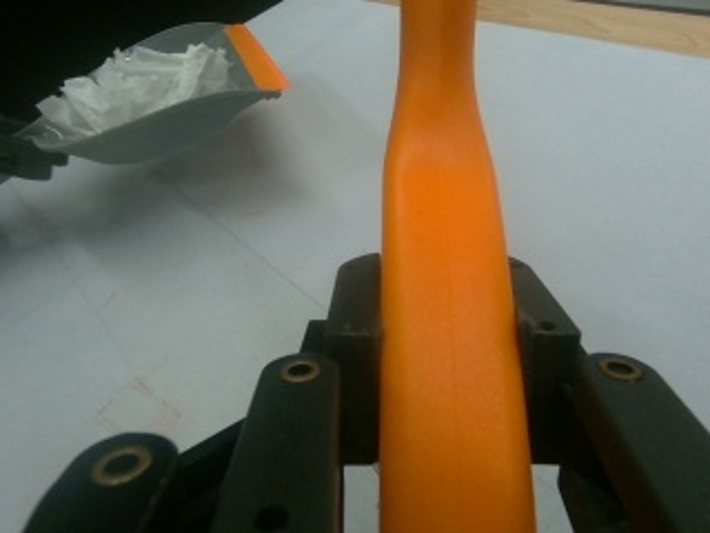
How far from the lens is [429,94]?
0.104 metres

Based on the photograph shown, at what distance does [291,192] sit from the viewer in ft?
1.094

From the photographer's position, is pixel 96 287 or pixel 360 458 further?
pixel 96 287

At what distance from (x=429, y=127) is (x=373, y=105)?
0.295m

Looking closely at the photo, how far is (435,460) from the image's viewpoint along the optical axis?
69 millimetres

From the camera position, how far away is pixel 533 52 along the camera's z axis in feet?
1.223

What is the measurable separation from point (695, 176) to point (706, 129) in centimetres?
4.3

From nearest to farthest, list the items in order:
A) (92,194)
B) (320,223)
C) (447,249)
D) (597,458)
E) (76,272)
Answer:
(597,458) → (447,249) → (320,223) → (76,272) → (92,194)

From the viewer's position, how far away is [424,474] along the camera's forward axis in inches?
2.68

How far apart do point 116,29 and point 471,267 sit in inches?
23.26

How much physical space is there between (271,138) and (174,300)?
6.24 inches

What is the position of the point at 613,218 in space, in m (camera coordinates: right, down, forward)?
(0.136, -0.025, 0.244)

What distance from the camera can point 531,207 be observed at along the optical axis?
0.266 metres

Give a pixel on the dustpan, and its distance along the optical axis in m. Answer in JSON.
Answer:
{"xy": [167, 109], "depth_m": 0.274}

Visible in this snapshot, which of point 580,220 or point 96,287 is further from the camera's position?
point 96,287

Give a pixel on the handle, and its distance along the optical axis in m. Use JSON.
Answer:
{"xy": [451, 223], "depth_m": 0.088}

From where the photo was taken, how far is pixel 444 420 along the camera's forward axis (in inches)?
2.80

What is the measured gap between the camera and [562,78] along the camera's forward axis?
33.9 centimetres

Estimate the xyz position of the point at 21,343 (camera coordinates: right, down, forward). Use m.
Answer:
(-0.202, 0.046, 0.305)
